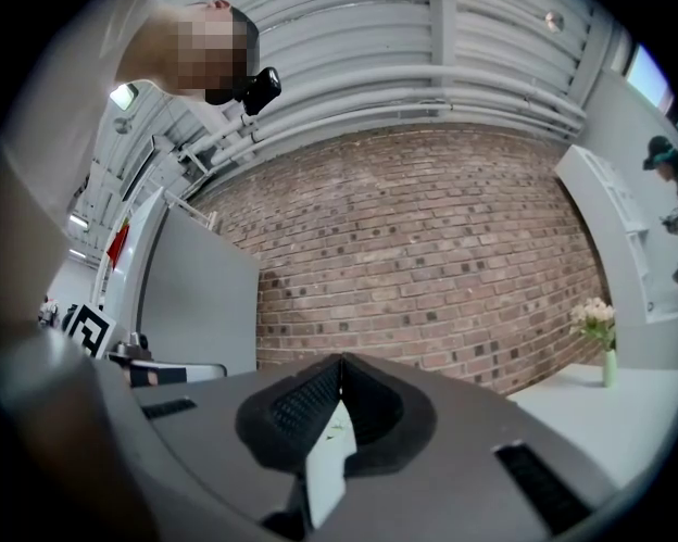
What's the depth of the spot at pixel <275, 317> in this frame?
About 765 mm.
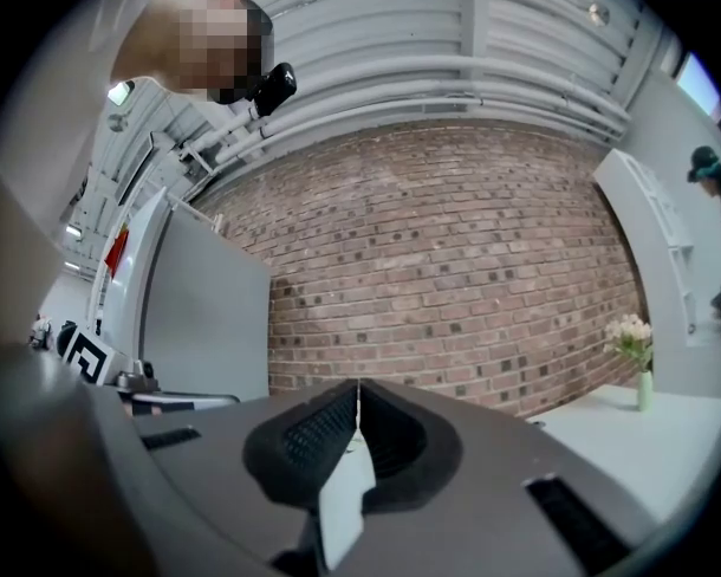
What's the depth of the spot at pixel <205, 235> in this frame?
About 449 mm.
